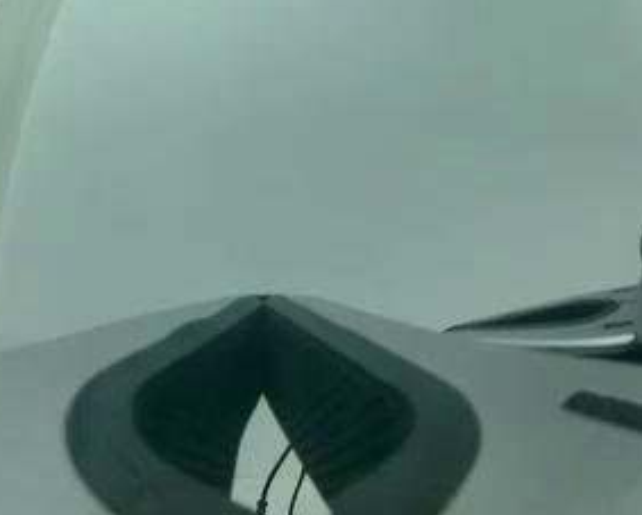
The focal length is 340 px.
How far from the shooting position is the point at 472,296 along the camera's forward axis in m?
0.546

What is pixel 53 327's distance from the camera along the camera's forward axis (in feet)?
1.613

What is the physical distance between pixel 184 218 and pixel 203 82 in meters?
0.245

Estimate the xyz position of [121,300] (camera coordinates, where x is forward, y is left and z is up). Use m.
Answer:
(0.503, 0.305, -0.085)

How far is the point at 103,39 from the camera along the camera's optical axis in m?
0.497

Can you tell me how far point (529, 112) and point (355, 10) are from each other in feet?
1.266

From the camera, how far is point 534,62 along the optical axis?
1.864 feet

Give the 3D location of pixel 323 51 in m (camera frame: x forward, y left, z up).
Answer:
(0.535, -0.015, 0.361)

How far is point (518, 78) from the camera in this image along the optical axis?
22.17 inches

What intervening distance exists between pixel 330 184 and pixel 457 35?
39.7 centimetres

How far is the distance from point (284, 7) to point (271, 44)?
0.306ft

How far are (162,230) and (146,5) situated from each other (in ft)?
1.563

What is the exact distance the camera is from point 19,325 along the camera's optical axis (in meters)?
0.485

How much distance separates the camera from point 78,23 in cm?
49.0

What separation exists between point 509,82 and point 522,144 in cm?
12.2

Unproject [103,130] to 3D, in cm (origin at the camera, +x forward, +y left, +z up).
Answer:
(50.0, 38.6, 20.4)

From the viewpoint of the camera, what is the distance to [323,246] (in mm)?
530

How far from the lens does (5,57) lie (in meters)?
0.472
